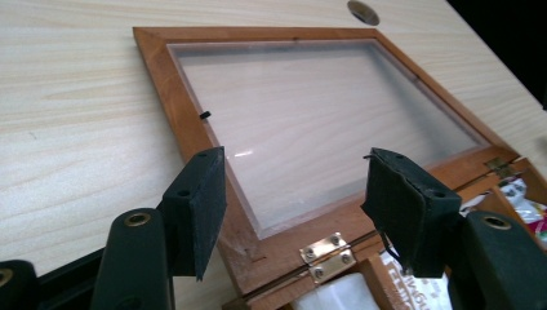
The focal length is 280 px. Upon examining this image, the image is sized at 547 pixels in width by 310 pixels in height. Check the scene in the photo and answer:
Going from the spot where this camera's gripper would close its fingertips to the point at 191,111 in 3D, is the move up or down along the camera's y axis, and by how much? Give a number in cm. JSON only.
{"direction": "up", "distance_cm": 3.3}

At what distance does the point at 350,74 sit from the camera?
0.289m

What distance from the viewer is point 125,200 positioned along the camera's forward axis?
15.6 centimetres

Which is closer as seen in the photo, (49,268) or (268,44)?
(49,268)

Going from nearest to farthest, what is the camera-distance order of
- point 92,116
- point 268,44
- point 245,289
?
point 245,289 → point 92,116 → point 268,44

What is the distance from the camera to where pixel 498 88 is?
40.1 centimetres

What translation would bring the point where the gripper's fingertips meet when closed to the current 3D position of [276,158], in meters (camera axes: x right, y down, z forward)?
(-0.007, -0.005, 0.092)

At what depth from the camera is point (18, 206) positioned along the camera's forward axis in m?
0.138

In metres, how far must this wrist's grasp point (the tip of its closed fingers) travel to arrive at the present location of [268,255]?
0.039

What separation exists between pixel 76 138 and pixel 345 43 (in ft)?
0.833

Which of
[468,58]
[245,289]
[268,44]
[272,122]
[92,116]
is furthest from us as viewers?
[468,58]

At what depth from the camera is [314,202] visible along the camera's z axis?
0.199 m

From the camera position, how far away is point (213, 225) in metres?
0.086

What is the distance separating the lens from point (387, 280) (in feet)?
0.432

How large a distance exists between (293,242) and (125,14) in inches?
8.60

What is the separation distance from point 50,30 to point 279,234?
0.207 m

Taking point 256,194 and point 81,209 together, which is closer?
point 81,209

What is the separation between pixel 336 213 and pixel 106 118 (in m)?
0.151

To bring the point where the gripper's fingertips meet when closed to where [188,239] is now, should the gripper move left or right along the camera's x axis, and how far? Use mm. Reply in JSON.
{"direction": "left", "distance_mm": 32}

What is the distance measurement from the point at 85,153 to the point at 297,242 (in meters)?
0.130

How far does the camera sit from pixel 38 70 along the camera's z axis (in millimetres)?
174

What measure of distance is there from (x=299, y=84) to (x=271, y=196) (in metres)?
0.115

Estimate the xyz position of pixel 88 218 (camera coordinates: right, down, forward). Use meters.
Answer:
(-0.097, 0.033, 0.145)

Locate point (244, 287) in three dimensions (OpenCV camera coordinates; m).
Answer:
(-0.012, 0.052, 0.111)

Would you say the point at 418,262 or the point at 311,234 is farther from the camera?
the point at 311,234

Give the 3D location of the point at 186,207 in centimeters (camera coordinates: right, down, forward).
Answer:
(-2.2, 1.3, 7.1)

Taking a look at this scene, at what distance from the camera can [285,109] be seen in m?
0.232
